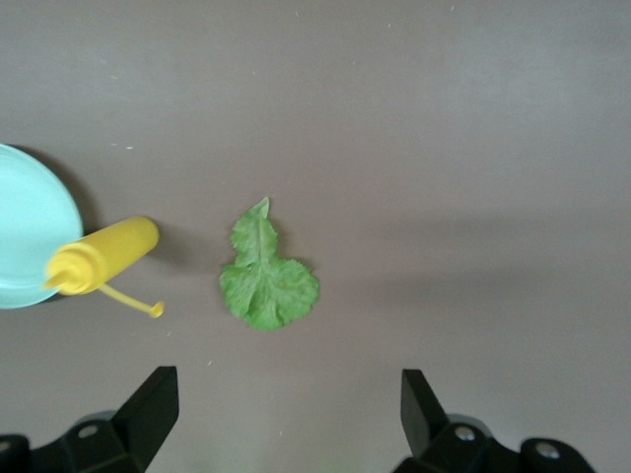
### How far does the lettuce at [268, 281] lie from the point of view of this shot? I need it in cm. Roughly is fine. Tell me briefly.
That's 48 centimeters.

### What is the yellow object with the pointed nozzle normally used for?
It is normally used for squeezing out a sauce such as mustard.

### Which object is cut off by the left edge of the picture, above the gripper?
It is a round, light blue dish that looks like a plate.

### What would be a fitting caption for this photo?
A robot gripper hovers over a lettuce leaf, a yellow squeeze bottle and a light blue plate on a grey surface.

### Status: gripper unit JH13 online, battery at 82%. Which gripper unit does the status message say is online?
The gripper unit that is online is JH13.

